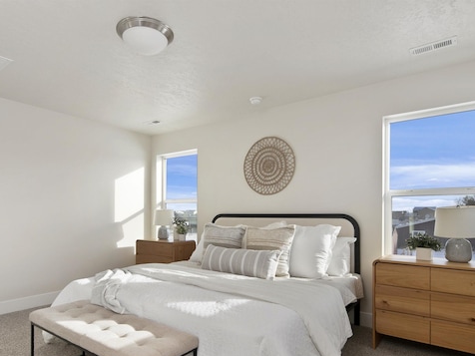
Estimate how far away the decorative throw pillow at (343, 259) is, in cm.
308.4
